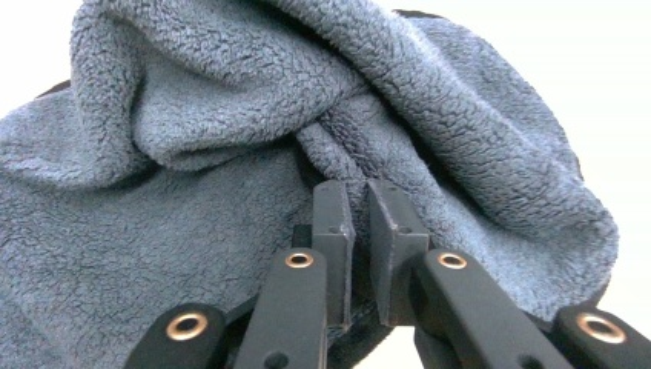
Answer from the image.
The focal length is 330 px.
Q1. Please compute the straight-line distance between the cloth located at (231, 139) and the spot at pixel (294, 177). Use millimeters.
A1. 24 millimeters

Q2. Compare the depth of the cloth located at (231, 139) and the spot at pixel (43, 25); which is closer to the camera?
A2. the cloth located at (231, 139)

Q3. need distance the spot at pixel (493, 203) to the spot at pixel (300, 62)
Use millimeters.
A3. 73 millimeters

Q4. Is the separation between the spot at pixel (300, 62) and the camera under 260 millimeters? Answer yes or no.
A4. yes

